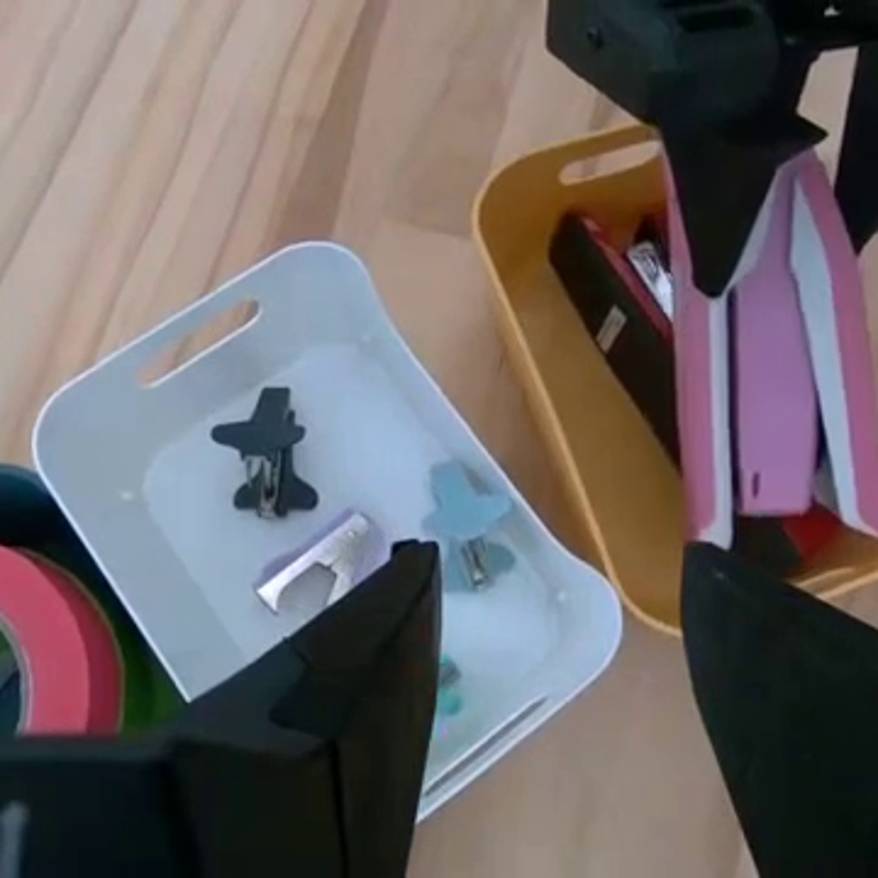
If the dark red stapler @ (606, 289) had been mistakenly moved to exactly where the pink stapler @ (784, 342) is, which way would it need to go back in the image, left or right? Left
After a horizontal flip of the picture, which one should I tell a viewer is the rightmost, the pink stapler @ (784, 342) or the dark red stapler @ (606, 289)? The dark red stapler
